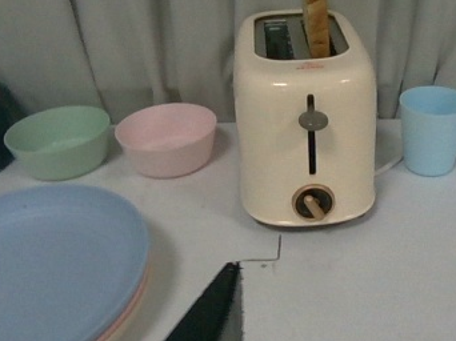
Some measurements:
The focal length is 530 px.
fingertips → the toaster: 0.35m
